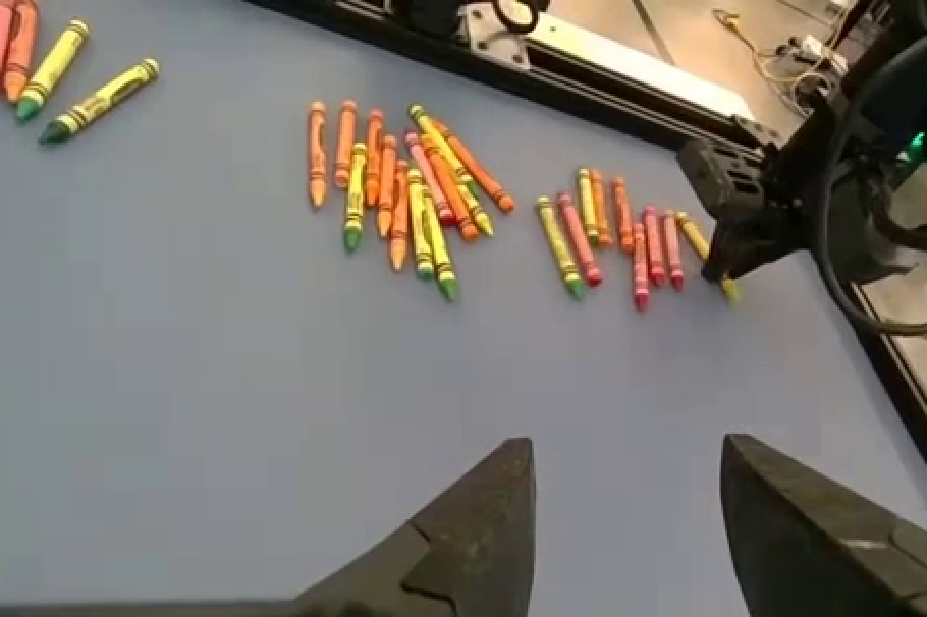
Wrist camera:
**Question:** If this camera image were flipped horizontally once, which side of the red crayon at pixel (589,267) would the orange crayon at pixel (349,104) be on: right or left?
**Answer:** right

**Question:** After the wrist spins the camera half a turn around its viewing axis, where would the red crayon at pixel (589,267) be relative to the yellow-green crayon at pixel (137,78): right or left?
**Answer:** left

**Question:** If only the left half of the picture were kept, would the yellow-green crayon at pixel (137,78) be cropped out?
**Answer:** no

